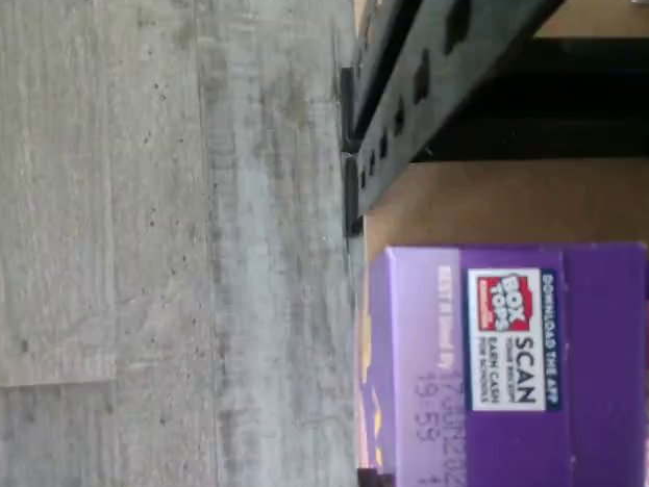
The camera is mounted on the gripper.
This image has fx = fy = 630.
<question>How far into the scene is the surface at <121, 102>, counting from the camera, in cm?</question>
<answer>39.2 centimetres.</answer>
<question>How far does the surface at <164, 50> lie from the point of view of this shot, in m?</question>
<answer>0.396 metres.</answer>
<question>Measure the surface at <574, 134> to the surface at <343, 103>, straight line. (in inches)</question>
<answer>5.9 inches.</answer>
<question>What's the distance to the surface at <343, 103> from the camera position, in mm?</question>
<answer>388 millimetres.</answer>
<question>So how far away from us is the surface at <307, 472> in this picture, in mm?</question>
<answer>382 millimetres.</answer>
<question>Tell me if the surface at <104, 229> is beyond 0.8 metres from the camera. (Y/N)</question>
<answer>N.</answer>
